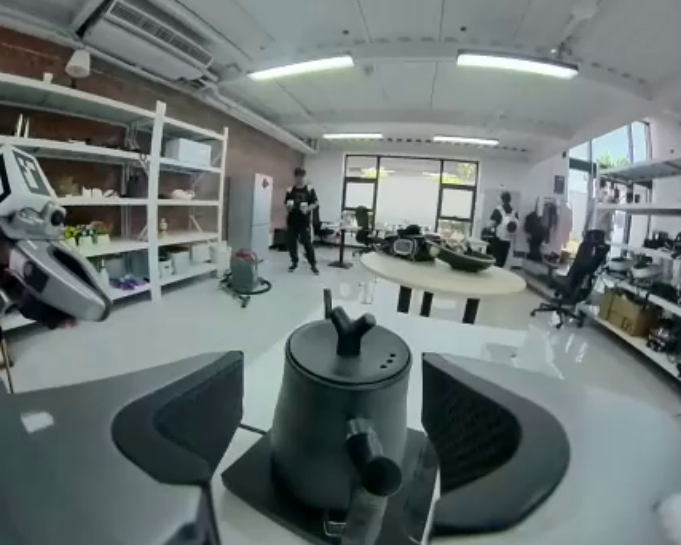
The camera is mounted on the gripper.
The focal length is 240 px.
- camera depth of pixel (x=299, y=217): 3.68 m.
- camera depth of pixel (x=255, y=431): 0.28 m.
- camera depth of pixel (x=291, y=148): 5.22 m.
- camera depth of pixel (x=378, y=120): 3.67 m.
